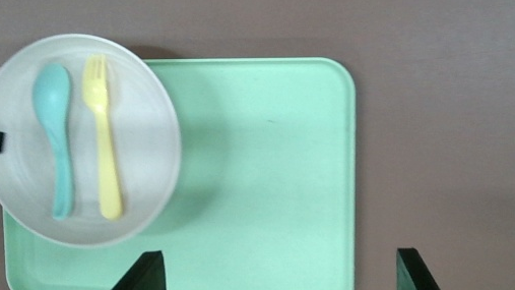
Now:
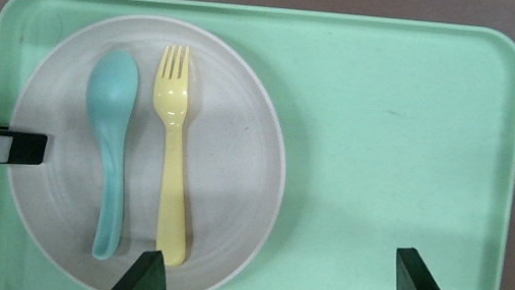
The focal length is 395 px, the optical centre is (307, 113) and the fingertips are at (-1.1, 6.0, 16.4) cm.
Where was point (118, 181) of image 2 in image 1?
[65, 161]
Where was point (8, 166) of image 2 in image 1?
out of view
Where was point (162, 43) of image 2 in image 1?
[85, 54]
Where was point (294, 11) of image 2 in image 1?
[198, 59]
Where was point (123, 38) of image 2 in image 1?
[55, 53]
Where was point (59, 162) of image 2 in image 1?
[20, 151]
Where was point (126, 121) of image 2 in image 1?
[65, 115]
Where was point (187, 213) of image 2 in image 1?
[119, 179]
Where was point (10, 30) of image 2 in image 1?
out of view
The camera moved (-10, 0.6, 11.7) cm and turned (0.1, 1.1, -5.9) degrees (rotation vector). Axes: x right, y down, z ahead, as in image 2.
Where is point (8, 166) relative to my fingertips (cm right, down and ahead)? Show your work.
Same point in image 1: out of view, so can't triangulate
Depth: about 26.7 cm
Right of the camera: about -20.5 cm
Down from the camera: about 3.6 cm
Offset = (right, down, depth) - fingertips = (-20.5, 3.6, 26.7) - (-1.1, 6.0, 16.4) = (-19.4, -2.4, 10.3) cm
Between the fingers? no
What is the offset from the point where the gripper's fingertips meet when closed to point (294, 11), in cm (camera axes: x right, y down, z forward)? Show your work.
Same point in image 1: (198, 59)
Lens distortion: small
Without the rotation = (198, 59) rotated by (-0.1, -1.1, 5.9) degrees = (196, 48)
Parallax in x = 196 - 294 = -98 px
Pixels from centre = 196 - 307 = -111 px
Depth = (focal length * move right - pixels from centre * move ahead) / parallax = (395 * (-10) - (-111) * 11.7) / (-98) = (-3950 - (-1298.7)) / (-98) = -2651.3 / (-98) = 27.1 cm
Right of the camera = (x - centre x) * depth / focal length = (294 - 307) * 27.1 / 395 = -0.9 cm
Down from the camera = (y - centre y) * depth / focal length = (11 - 113) * 27.1 / 395 = -7.0 cm
Offset = (right, down, depth) - fingertips = (-0.9, -7.0, 27.1) - (-1.1, 6.0, 16.4) = (0.2, -13.0, 10.7) cm
Between the fingers? no
